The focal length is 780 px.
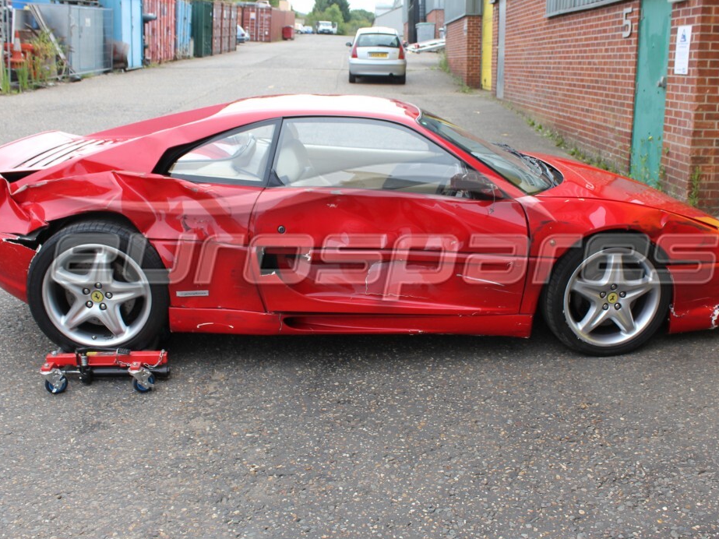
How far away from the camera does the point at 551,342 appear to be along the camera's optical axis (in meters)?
4.54

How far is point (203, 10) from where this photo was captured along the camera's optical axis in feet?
111

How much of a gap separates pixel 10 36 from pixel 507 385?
18.3m

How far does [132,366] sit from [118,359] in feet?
0.36

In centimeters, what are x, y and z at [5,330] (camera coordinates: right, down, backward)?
(-209, 36, -467)

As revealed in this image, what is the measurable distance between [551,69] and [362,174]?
9194 millimetres

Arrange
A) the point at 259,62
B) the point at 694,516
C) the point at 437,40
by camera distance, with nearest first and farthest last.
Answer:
the point at 694,516 → the point at 259,62 → the point at 437,40

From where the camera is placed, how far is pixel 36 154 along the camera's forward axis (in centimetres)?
464

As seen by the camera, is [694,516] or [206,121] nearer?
[694,516]

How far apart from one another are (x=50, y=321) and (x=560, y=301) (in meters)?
2.69

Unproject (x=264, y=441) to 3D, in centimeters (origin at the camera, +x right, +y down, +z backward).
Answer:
(-42, 76, -347)

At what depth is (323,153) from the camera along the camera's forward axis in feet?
15.0

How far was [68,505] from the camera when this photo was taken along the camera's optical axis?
3.01 m

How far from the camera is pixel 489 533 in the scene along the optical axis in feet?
9.28

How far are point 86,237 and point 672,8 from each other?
619 centimetres

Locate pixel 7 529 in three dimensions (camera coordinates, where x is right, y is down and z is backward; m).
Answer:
(-1.27, 0.94, -2.86)

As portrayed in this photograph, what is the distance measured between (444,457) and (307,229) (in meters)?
1.38

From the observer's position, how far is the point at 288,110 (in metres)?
4.29

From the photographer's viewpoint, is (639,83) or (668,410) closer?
(668,410)

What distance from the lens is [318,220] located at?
4042 millimetres

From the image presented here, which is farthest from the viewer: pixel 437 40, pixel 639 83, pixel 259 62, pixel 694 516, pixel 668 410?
pixel 437 40

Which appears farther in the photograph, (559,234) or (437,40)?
(437,40)

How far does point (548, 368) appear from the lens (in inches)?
165
